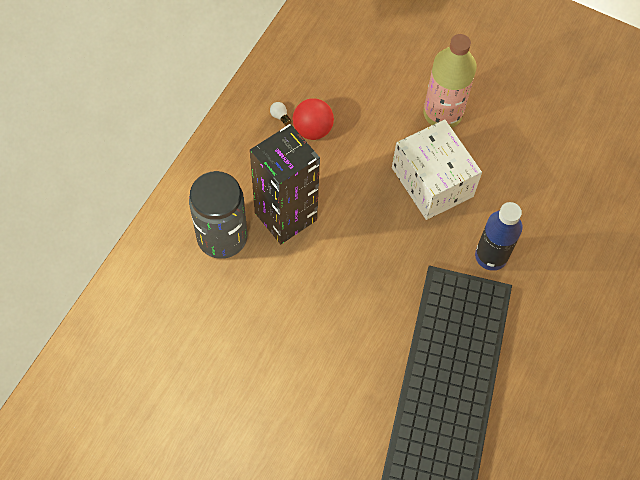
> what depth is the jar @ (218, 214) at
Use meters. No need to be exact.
1.4 metres
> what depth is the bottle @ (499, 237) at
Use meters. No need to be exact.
1.4 metres
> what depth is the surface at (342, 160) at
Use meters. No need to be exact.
1.6 metres
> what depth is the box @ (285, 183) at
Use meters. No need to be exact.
1.4 metres
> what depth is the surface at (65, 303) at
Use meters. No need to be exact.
2.1 metres
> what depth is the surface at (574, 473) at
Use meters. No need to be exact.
1.4 metres
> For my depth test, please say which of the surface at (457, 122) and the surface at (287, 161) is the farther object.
the surface at (457, 122)
